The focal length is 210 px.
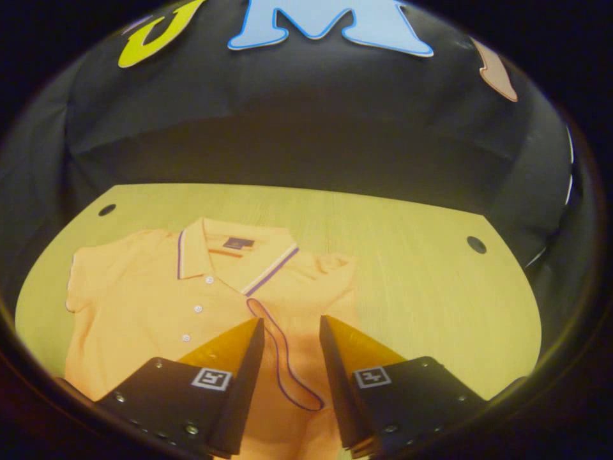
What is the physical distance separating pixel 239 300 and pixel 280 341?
0.222 feet

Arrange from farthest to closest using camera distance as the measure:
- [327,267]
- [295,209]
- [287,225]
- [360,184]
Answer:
1. [360,184]
2. [295,209]
3. [287,225]
4. [327,267]

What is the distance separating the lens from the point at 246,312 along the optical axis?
0.187m

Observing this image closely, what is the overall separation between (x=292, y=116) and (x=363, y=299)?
33.2 centimetres

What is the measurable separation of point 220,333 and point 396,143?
41.5cm

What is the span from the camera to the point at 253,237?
0.285 meters

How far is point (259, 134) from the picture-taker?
32.7cm

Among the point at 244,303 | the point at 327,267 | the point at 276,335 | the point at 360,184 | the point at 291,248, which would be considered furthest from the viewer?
the point at 360,184

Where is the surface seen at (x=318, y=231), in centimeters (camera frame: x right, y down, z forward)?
(1.9, 0.3, 30.7)

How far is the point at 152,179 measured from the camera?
39.8cm

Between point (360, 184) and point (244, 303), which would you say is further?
point (360, 184)

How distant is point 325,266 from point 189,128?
0.383m

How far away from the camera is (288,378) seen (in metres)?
0.130

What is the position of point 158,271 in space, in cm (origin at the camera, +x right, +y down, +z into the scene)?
(-18.8, 5.9, 20.6)

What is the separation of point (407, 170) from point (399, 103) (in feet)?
0.499

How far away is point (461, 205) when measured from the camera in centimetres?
39.7

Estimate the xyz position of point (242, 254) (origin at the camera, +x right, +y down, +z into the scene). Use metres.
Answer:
(-0.082, 0.036, 0.255)

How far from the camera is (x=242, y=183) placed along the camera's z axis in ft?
1.346

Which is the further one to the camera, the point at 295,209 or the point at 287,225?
the point at 295,209

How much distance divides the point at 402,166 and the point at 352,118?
0.469 ft

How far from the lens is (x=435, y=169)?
0.344 m

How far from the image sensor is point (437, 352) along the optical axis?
6.07 inches

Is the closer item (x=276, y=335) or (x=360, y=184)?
(x=276, y=335)
